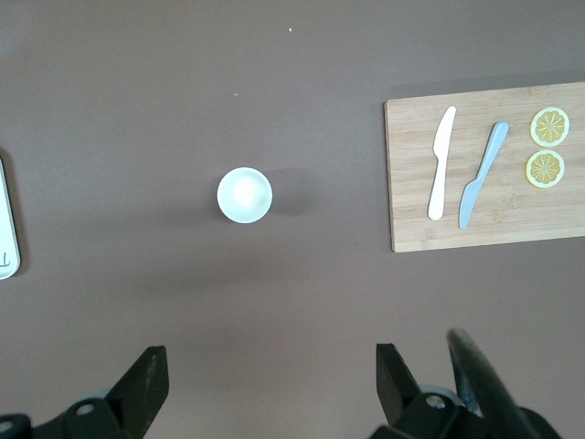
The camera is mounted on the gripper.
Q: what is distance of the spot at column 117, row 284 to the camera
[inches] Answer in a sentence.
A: Relative to the camera, the spot at column 117, row 284 sits at a depth of 23.3 inches.
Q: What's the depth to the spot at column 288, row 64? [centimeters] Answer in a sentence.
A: In this image, the depth of the spot at column 288, row 64 is roughly 53.9 centimeters.
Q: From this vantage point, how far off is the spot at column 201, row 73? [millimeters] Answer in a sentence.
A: The spot at column 201, row 73 sits 542 millimeters from the camera.
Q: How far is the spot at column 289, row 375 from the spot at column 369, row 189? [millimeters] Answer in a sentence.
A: The vector from the spot at column 289, row 375 to the spot at column 369, row 189 has a length of 346 millimeters.
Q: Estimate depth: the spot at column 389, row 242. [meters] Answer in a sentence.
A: The spot at column 389, row 242 is at a depth of 0.577 meters.
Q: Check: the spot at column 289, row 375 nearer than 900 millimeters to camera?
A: yes
